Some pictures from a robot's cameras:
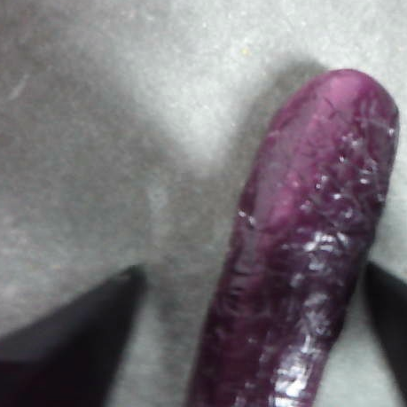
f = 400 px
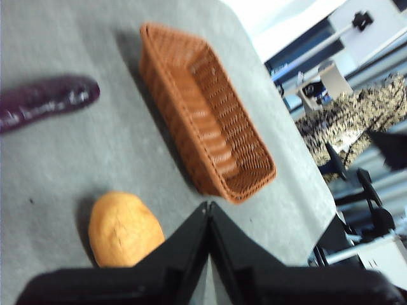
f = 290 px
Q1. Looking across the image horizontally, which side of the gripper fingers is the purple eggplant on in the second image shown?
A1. Left

